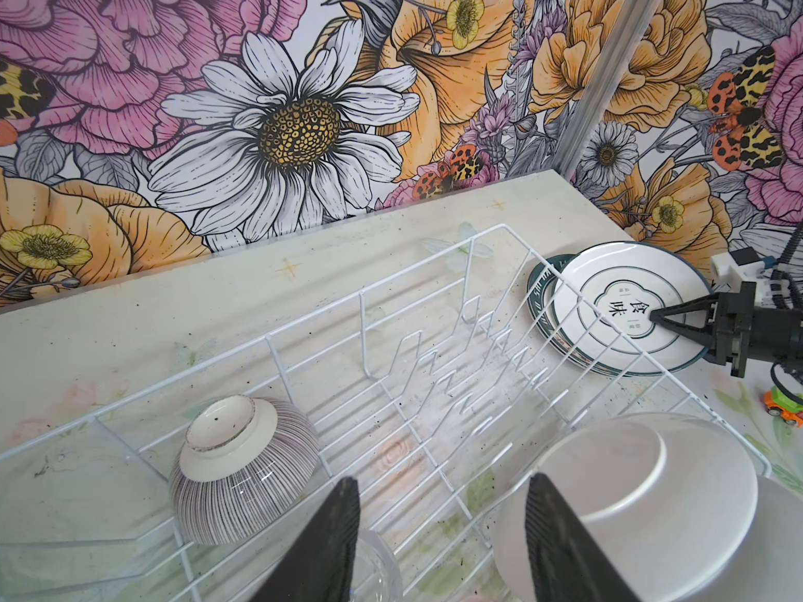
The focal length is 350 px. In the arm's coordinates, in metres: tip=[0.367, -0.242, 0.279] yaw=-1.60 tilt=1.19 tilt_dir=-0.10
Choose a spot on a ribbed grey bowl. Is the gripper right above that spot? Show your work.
Ribbed grey bowl: at (224, 509)
Where the gripper would land: (385, 586)
Offset right in the picture ≈ -0.120 m
Offset up in the picture ≈ 0.036 m
Picture right, in the arm's axes = (cos(yaw), sin(yaw)) = (cos(-1.60), sin(-1.60)) = (-0.029, -1.000)
Picture up, in the arm's axes = (-sin(yaw), cos(yaw)) = (1.000, -0.029)
Move = offset right × picture right + offset up × picture up = -0.120 × (-0.029, -1.000) + 0.036 × (1.000, -0.029) = (0.039, 0.119) m
Goal = tip + move = (0.367, -0.242) + (0.039, 0.119) = (0.406, -0.123) m
Length of the move = √(0.039² + 0.119²) = 0.125 m
Lined up (within 0.02 m)? 0.125 ≥ 0.02, so no
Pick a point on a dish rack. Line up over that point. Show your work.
Dish rack: at (438, 392)
Where the gripper would land: (385, 586)
Offset right in the picture ≈ 0.042 m
Offset up in the picture ≈ 0.164 m
Picture right, in the arm's axes = (cos(yaw), sin(yaw)) = (cos(-1.60), sin(-1.60)) = (-0.029, -1.000)
Picture up, in the arm's axes = (-sin(yaw), cos(yaw)) = (1.000, -0.029)
Move = offset right × picture right + offset up × picture up = 0.042 × (-0.029, -1.000) + 0.164 × (1.000, -0.029) = (0.163, -0.047) m
Goal = tip + move = (0.367, -0.242) + (0.163, -0.047) = (0.530, -0.289) m
Length of the move = √(0.163² + (-0.047)²) = 0.170 m
Lined up to begin with (within 0.02 m)? 0.170 ≥ 0.02, so no
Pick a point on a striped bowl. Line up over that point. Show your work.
Striped bowl: at (245, 463)
Where the gripper would land: (385, 586)
Offset right in the picture ≈ -0.113 m
Offset up in the picture ≈ 0.061 m
Picture right, in the arm's axes = (cos(yaw), sin(yaw)) = (cos(-1.60), sin(-1.60)) = (-0.029, -1.000)
Picture up, in the arm's axes = (-sin(yaw), cos(yaw)) = (1.000, -0.029)
Move = offset right × picture right + offset up × picture up = -0.113 × (-0.029, -1.000) + 0.061 × (1.000, -0.029) = (0.064, 0.111) m
Goal = tip + move = (0.367, -0.242) + (0.064, 0.111) = (0.431, -0.131) m
Length of the move = √(0.064² + 0.111²) = 0.128 m
Lined up to begin with (within 0.02 m)? 0.128 ≥ 0.02, so no
